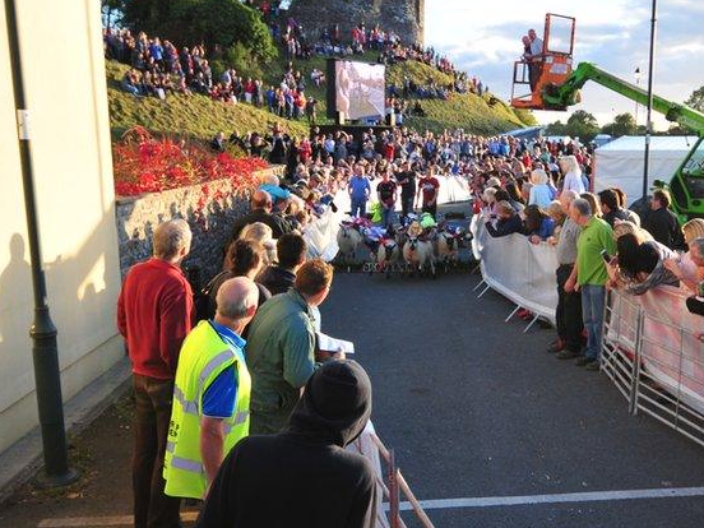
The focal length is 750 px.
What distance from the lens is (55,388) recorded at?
18.8 ft

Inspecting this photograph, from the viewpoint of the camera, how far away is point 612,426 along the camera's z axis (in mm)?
6698

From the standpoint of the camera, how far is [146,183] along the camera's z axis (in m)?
10.5

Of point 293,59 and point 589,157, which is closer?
point 589,157

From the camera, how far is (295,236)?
5690 millimetres

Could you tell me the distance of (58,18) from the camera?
26.4 feet

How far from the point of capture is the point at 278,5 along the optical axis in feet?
232

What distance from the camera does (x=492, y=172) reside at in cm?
2103

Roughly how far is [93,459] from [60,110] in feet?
11.9

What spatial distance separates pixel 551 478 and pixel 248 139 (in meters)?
21.0

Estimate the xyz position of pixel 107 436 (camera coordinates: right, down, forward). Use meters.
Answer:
(-2.11, 1.51, 6.77)

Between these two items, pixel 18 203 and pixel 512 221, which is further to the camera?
pixel 512 221

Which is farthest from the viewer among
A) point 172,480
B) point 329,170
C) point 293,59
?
point 293,59

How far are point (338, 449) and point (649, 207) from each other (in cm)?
876

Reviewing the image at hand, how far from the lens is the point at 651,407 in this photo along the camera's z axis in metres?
7.13

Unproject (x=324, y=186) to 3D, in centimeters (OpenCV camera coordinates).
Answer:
(-67, -197, 1940)

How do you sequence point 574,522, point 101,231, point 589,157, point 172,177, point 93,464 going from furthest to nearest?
1. point 589,157
2. point 172,177
3. point 101,231
4. point 93,464
5. point 574,522

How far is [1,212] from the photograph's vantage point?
648cm

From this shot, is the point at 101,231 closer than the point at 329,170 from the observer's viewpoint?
Yes

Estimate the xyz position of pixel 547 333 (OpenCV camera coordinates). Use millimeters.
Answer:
(2699, 957, 10069)

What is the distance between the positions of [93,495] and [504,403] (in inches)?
151

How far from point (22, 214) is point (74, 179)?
1301 millimetres

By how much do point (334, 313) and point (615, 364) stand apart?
16.4ft
